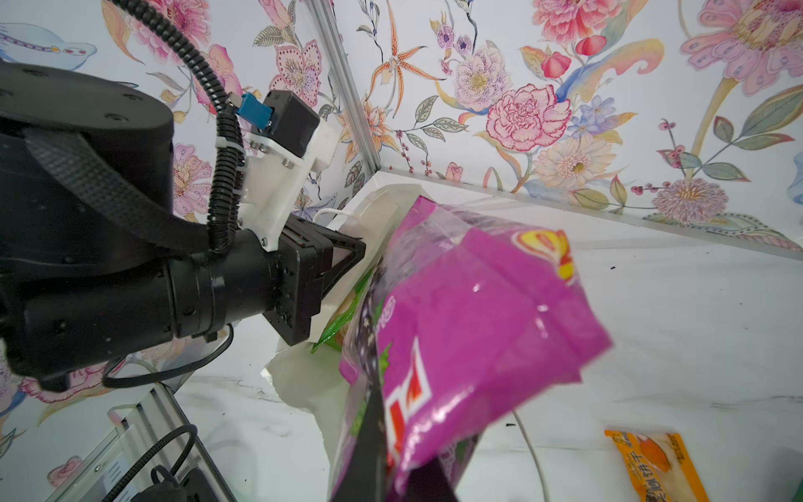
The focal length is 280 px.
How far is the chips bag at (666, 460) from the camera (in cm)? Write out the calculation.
Actual size ≈ 7.4 cm
Edge pixels: (630, 480), (686, 450)
Size in pixels = √((686 − 630)² + (480 − 450)²) = 64 px
Distance from the camera = focal length × actual size / size in pixels = 280 × 7.4 / 64 = 32.4 cm
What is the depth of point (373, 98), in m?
0.75
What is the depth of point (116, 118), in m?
0.11
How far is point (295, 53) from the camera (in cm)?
63.7
